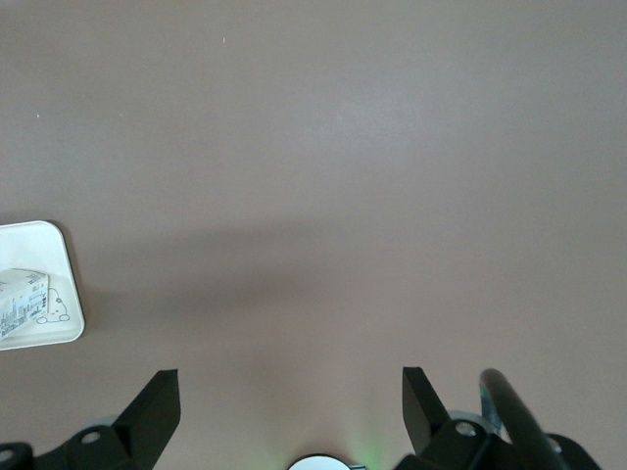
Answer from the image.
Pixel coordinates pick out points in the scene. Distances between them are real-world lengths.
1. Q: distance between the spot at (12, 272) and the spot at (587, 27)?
About 100.6 cm.
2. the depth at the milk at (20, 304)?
About 59.3 cm.
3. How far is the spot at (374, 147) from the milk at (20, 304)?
About 61.6 cm.
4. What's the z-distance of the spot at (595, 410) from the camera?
About 69.8 cm.
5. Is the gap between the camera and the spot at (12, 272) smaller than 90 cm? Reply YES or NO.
YES.
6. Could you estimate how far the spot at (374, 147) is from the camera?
About 61.3 cm.
